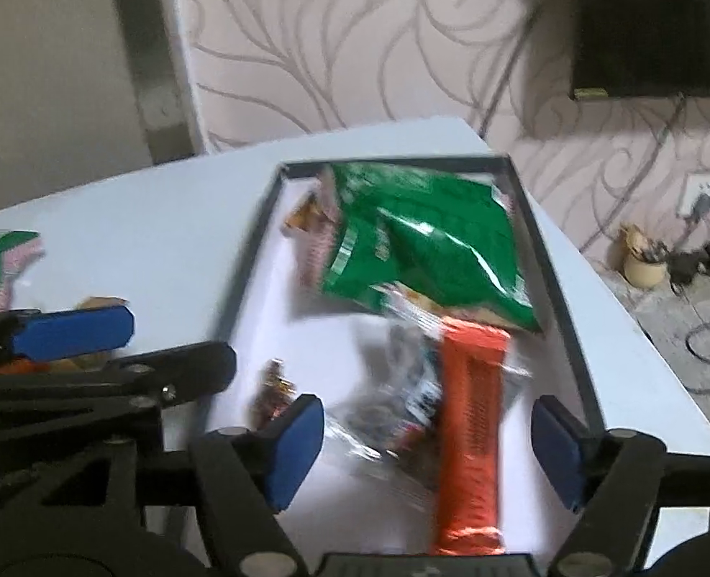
**Tell me the distance from the camera to pixel (2, 22). Use cm. Round it. Return JSON.**
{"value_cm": 46}

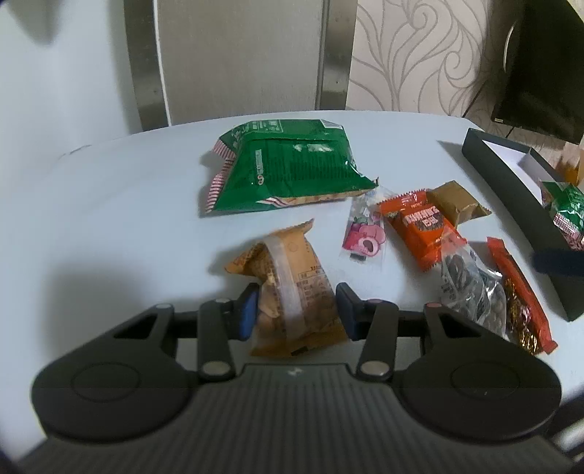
**Tell me the distance from the camera to pixel (373, 219). Use cm. Round it. Return JSON.**
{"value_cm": 22}

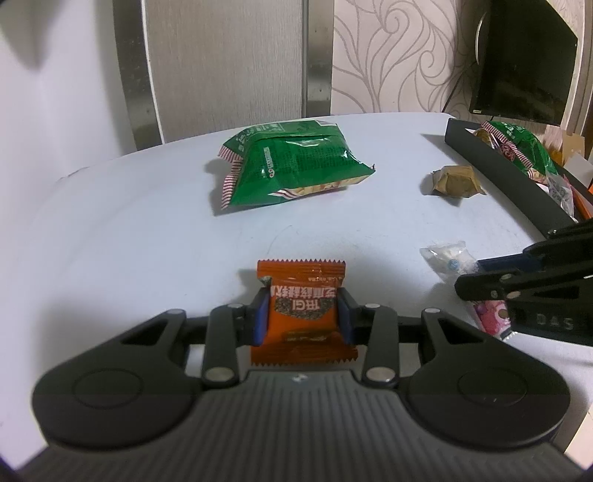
**Tell me the distance from the camera to pixel (195, 364). Use cm. Round it. Return JSON.**
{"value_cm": 13}

